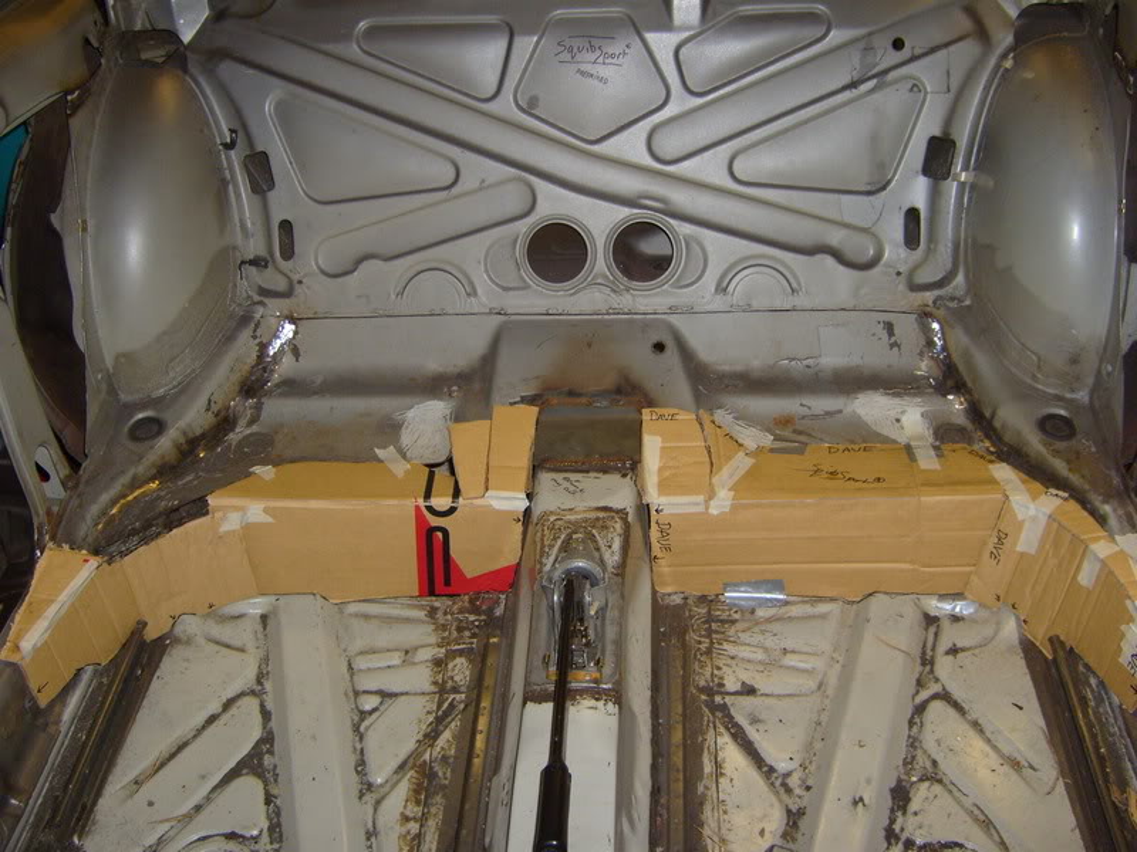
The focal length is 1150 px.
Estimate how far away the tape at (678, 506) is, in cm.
139.9
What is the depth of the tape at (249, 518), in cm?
141.7
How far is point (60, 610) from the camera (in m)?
1.27
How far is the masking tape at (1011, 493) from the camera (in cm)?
139.3
